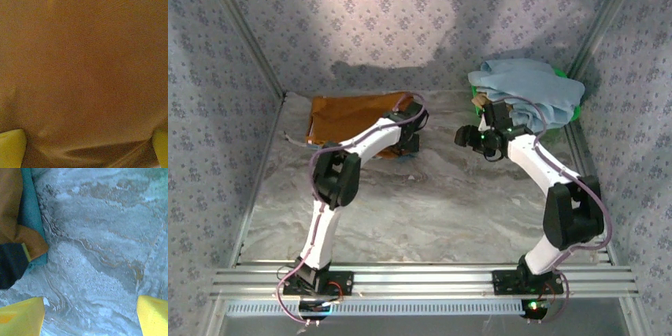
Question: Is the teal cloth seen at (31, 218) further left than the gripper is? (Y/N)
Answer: Y.

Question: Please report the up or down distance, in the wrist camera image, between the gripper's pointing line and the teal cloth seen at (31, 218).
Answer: Jog 0.010 metres up.

